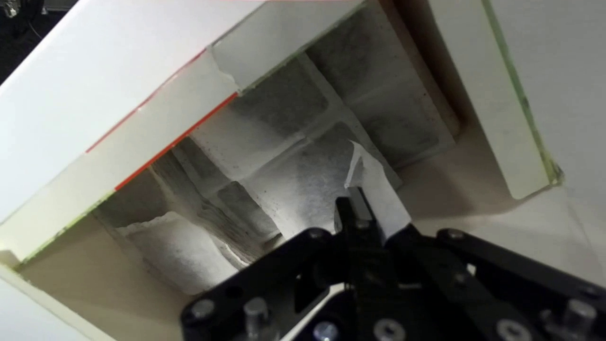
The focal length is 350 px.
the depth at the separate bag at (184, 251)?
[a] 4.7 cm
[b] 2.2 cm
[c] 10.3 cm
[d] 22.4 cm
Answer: d
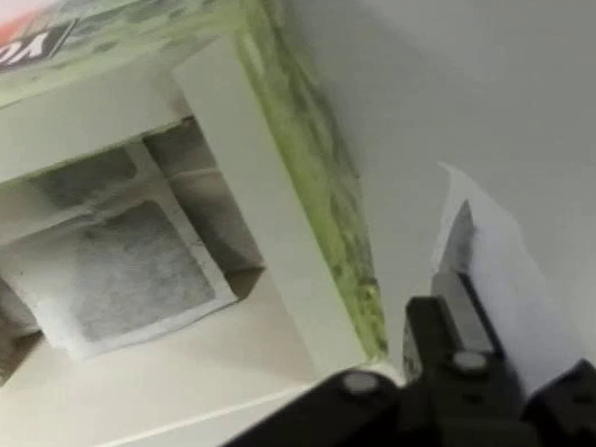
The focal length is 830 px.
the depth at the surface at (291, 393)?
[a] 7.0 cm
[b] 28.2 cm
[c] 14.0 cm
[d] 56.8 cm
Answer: b
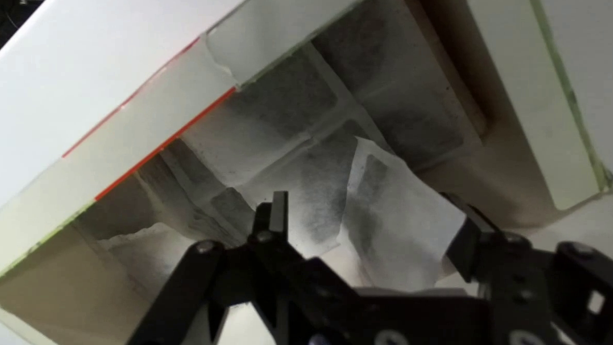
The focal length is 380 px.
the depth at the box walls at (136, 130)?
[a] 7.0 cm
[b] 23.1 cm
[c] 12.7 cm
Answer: c
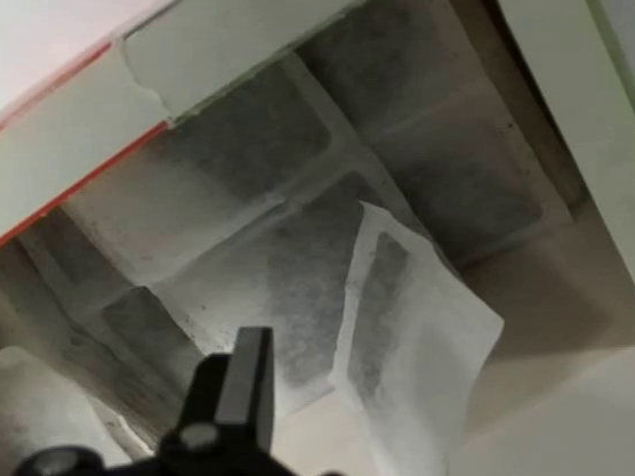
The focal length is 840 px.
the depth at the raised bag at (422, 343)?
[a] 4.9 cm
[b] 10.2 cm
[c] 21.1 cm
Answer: c
